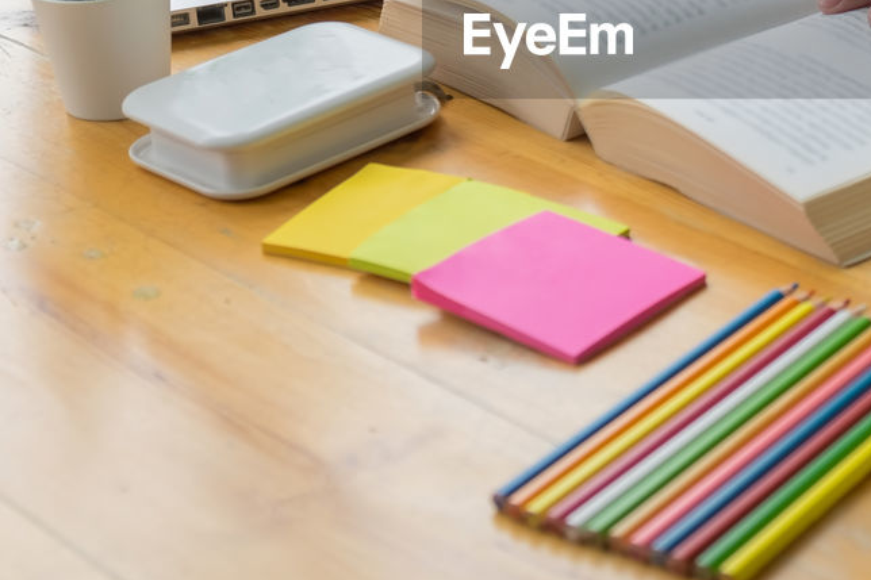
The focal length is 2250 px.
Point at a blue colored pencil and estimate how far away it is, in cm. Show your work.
Pixel: (639, 391)
Endpoints: (497, 499), (794, 284)
Apparent size = sqrt((794 - 497)^2 + (499 - 284)^2) = 367 px
Physical size ≈ 12.1 cm
Depth = focal length * physical size / apparent size = 2250 * 12.1 / 367 = 74.2 cm
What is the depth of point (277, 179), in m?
0.87
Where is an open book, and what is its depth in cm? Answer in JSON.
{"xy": [782, 69], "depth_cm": 88.6}
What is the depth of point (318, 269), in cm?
82.3
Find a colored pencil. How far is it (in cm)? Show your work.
Pixel: (651, 402)
Endpoints: (506, 506), (806, 298)
Apparent size = sqrt((806 - 506)^2 + (506 - 298)^2) = 365 px
Physical size ≈ 12.1 cm
Depth = focal length * physical size / apparent size = 2250 * 12.1 / 365 = 74.6 cm
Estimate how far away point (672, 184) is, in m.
0.86
